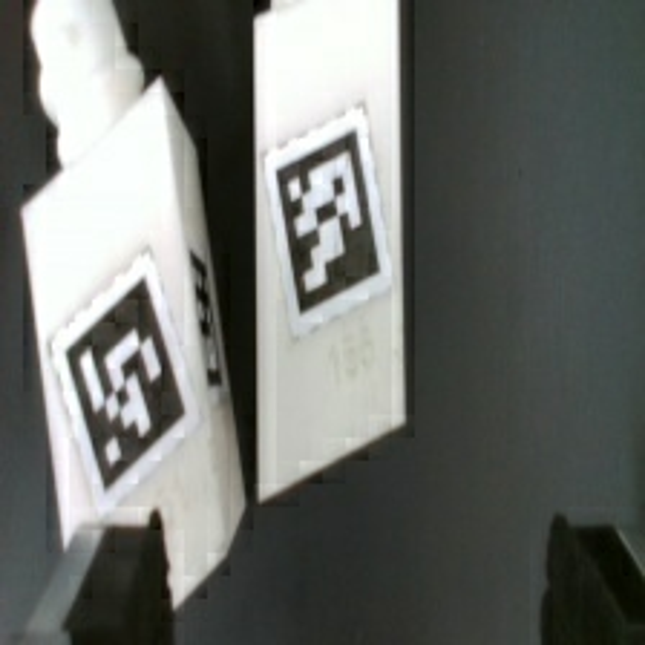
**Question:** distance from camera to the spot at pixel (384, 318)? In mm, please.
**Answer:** 105 millimetres, roughly.

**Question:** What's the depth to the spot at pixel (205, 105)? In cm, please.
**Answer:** The spot at pixel (205, 105) sits about 14 centimetres away.

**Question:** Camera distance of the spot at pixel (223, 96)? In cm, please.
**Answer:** Maybe 14 centimetres.

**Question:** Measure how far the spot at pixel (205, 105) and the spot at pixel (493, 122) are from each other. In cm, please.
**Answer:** approx 9 centimetres

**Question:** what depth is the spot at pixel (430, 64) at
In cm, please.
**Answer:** Maybe 14 centimetres.

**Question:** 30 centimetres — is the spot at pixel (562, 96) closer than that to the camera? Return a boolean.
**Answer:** true

